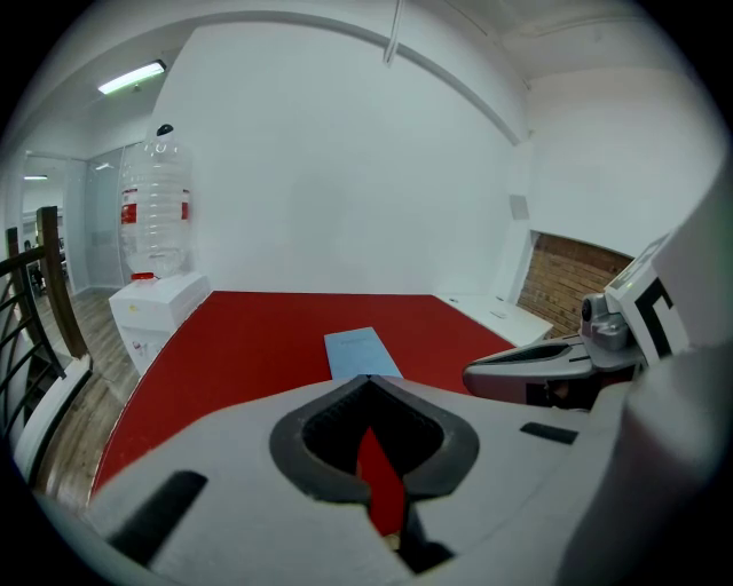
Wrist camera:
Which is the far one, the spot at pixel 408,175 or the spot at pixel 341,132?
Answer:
It's the spot at pixel 408,175.
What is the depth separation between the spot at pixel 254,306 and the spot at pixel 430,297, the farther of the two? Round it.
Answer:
About 0.44m.
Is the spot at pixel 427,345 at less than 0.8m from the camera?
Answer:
Yes
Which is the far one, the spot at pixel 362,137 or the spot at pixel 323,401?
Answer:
The spot at pixel 362,137 is more distant.
